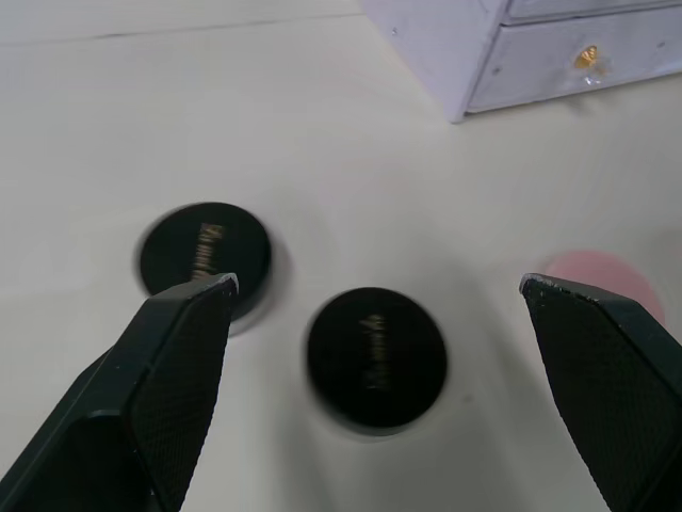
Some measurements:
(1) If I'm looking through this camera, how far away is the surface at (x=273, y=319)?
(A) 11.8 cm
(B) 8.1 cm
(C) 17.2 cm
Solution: C
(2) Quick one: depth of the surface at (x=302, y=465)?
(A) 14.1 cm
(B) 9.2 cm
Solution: A
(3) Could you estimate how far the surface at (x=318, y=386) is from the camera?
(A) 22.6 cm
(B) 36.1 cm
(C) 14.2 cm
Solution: C
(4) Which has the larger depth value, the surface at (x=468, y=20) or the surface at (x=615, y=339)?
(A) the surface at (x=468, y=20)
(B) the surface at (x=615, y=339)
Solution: A
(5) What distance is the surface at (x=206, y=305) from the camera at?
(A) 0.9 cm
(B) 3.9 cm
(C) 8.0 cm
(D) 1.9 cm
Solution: C
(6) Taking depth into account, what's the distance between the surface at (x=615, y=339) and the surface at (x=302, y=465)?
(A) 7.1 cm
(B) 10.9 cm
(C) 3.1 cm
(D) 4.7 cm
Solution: B
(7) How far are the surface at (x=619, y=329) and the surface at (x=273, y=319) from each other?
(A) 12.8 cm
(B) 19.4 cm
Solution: A
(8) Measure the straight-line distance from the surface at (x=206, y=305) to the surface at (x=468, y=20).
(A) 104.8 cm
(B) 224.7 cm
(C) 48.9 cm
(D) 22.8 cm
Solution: D
